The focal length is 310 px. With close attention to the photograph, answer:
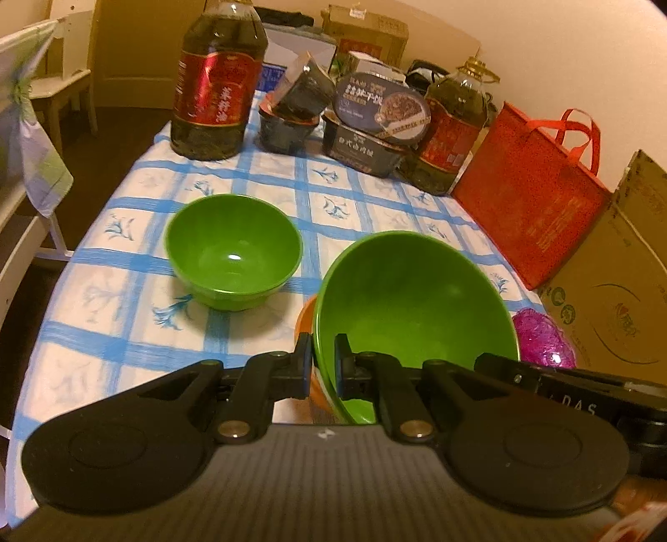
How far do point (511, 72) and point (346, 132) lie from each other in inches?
57.40

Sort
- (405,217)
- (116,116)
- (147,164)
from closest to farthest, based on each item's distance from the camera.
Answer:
(147,164) → (405,217) → (116,116)

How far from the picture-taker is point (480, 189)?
26.26 inches

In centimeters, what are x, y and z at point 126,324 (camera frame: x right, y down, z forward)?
(-21.9, 6.6, 28.8)

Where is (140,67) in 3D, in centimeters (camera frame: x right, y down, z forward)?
(-112.7, -120.3, 137.1)

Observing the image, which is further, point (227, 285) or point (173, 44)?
point (173, 44)

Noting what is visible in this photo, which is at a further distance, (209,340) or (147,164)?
(147,164)

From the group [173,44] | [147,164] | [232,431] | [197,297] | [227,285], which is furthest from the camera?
[173,44]

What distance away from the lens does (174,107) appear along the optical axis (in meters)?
0.484

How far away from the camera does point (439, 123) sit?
61.1 centimetres

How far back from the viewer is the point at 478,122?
59.2 centimetres

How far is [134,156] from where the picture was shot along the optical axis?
48.72 inches

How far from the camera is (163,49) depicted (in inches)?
52.19

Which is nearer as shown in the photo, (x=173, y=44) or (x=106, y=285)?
(x=106, y=285)

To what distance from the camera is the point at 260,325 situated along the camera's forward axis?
1.134 ft

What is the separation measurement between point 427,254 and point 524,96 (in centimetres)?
168.7

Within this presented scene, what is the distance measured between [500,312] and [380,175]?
53.4 centimetres

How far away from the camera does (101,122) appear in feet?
4.495

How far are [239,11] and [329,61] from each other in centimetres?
52.9

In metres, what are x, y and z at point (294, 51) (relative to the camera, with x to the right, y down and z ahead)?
(-0.097, -0.673, 0.820)

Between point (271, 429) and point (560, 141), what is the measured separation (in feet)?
2.872

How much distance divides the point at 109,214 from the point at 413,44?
1764 mm

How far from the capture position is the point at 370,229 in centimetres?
53.4
